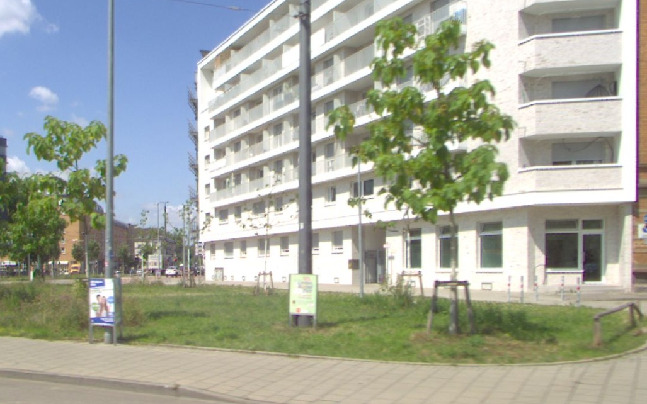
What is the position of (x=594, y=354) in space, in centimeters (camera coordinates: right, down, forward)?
(440, 245, 1076)

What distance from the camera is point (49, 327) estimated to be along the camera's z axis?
1305cm

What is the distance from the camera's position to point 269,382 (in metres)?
8.37

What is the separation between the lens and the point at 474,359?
10119mm

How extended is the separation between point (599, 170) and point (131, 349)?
24.1 m

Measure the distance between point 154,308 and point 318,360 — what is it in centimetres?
1068

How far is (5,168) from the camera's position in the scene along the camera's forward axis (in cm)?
2114

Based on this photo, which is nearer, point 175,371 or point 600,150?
point 175,371

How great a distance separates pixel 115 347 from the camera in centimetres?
1097

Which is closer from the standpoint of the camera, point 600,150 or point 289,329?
point 289,329

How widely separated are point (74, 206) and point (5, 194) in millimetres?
5900

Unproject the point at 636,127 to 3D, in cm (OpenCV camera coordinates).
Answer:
(1308, -290, 2922)

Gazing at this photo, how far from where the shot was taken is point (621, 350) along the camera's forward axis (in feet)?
37.0

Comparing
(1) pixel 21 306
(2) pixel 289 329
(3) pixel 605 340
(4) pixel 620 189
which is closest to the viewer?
(3) pixel 605 340

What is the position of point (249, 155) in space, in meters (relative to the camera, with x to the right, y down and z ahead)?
(-6.35, -3.72, 52.27)

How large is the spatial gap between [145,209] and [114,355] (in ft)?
122

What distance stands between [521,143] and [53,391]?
26133 mm

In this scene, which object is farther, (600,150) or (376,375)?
(600,150)

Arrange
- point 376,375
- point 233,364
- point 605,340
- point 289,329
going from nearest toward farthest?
1. point 376,375
2. point 233,364
3. point 605,340
4. point 289,329

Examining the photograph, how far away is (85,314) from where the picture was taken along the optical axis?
515 inches

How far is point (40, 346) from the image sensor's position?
11.0 metres

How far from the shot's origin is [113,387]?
8.06 metres

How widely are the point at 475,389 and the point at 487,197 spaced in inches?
141
